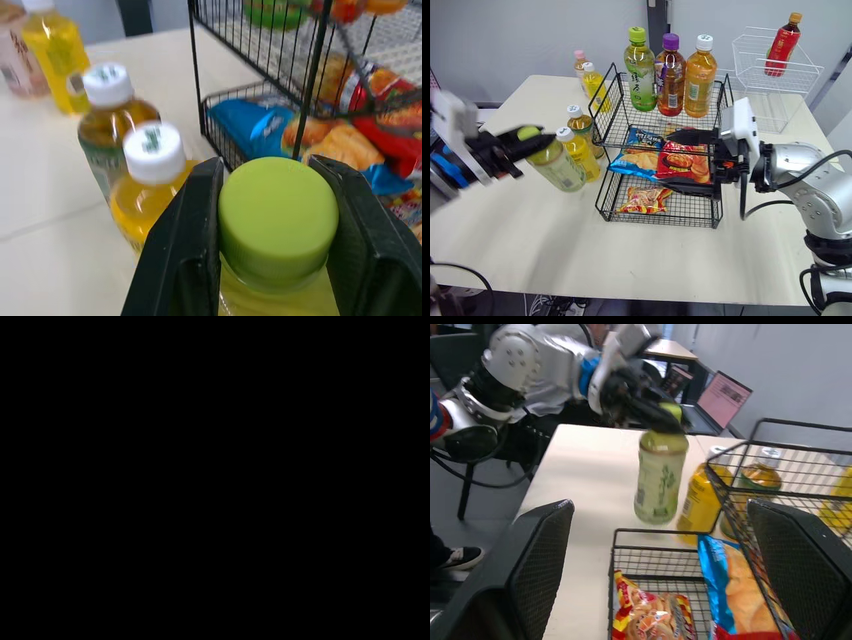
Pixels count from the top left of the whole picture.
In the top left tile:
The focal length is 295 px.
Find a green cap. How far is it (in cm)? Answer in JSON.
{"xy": [276, 215], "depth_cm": 7.1}
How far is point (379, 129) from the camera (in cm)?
27.7
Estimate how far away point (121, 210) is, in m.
0.163
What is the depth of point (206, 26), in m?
0.265
